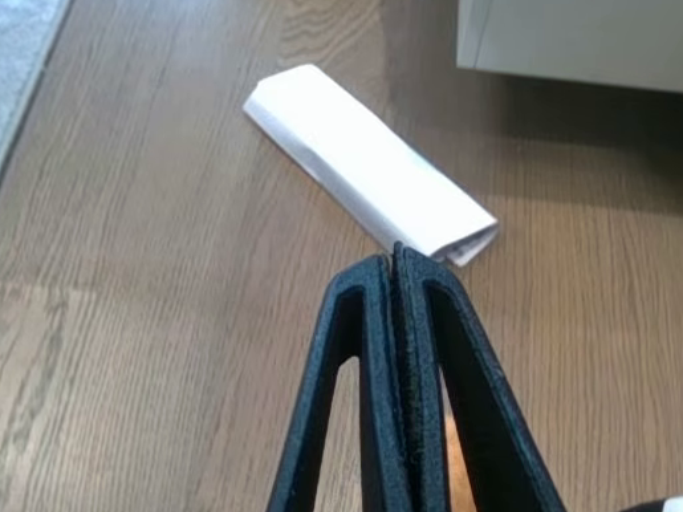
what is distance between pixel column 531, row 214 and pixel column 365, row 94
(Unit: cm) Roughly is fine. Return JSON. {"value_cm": 24}
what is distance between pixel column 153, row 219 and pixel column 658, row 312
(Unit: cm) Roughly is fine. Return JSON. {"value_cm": 52}
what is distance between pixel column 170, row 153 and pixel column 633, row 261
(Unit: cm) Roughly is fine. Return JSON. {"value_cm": 51}
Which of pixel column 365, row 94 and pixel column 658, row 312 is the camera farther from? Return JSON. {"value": "pixel column 365, row 94"}
